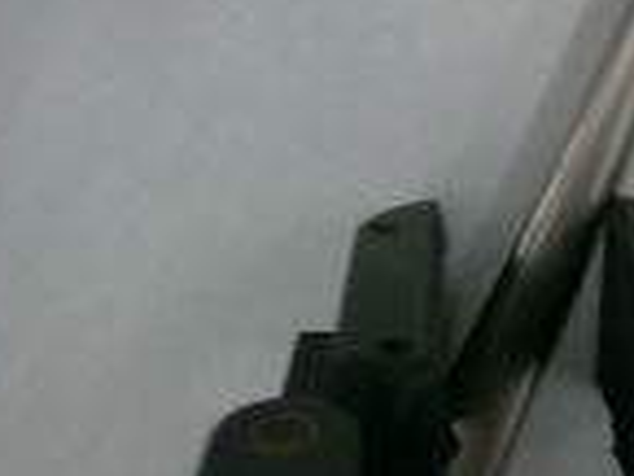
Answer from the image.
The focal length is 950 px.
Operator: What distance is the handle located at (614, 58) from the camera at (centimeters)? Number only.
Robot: 10.2
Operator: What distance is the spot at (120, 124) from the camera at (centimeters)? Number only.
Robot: 11.1
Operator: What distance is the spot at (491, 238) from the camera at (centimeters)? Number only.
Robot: 9.9
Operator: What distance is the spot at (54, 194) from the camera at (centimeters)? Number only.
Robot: 11.3
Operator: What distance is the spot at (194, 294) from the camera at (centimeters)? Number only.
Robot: 11.2
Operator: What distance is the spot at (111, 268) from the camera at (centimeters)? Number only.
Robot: 11.3
